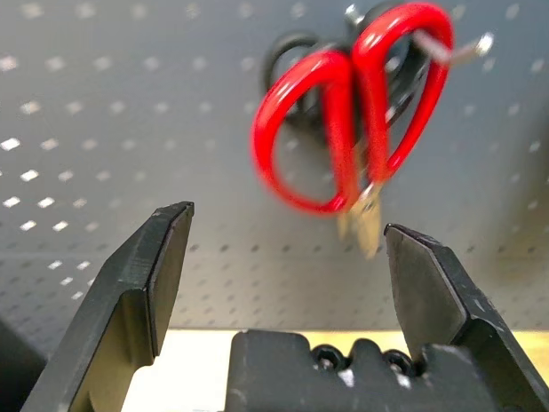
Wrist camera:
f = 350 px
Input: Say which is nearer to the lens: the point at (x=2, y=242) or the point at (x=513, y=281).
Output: The point at (x=2, y=242).
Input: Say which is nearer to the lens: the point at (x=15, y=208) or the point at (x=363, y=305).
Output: The point at (x=15, y=208).
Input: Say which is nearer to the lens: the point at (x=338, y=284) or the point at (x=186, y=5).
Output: The point at (x=186, y=5).
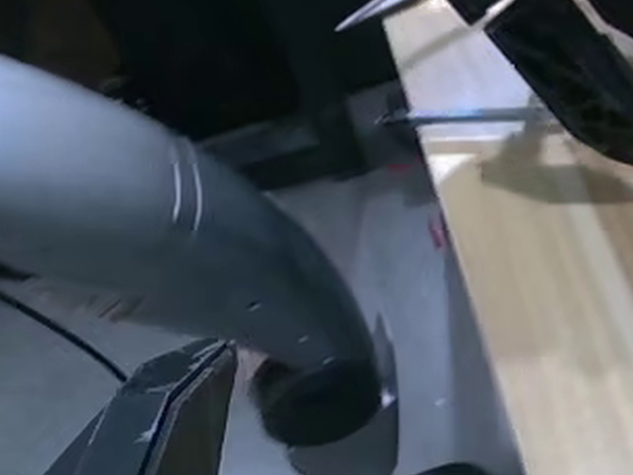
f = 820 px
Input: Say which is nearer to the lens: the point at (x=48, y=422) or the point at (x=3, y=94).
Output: The point at (x=3, y=94).
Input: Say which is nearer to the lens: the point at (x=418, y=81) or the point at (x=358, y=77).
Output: The point at (x=418, y=81).
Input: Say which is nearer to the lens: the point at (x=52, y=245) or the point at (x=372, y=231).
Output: The point at (x=52, y=245).
